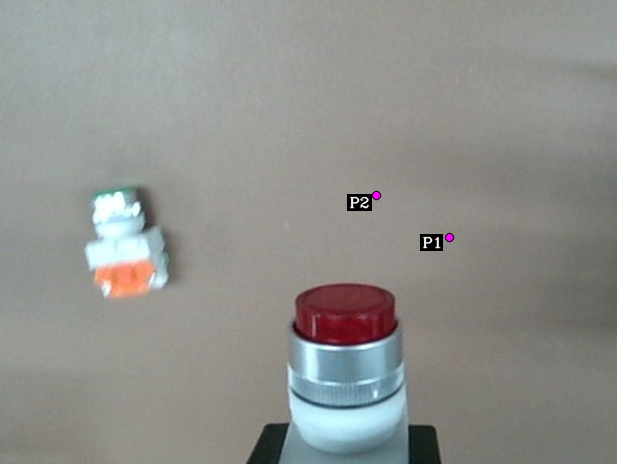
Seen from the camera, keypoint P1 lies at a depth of 383 millimetres.
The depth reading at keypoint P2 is 381 millimetres.
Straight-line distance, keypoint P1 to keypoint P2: 55 millimetres.
